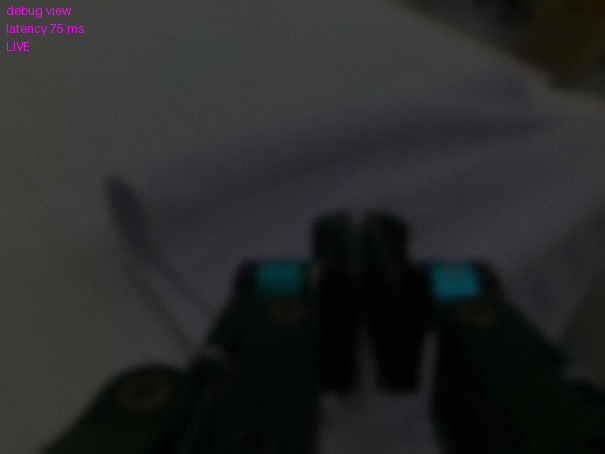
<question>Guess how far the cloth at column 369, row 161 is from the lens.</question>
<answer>The distance from the camera to the cloth at column 369, row 161 comes out to 252mm.</answer>
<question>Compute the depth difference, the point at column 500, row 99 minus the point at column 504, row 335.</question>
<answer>Relative to the camera, the point at column 500, row 99 is deeper than the point at column 504, row 335 by 275mm.</answer>
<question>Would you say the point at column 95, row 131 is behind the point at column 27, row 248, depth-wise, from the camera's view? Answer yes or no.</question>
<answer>Yes.</answer>
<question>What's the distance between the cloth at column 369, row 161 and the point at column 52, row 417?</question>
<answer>Taking depth into account, the cloth at column 369, row 161 and the point at column 52, row 417 are 197mm apart.</answer>
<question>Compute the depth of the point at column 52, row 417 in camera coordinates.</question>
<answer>From the viewpoint of this photo, the point at column 52, row 417 is 133mm away.</answer>
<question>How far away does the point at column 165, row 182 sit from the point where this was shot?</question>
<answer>The point at column 165, row 182 lies at roughly 174mm from the camera.</answer>
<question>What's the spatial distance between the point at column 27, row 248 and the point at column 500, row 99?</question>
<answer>Taking depth into account, the point at column 27, row 248 and the point at column 500, row 99 are 346mm apart.</answer>
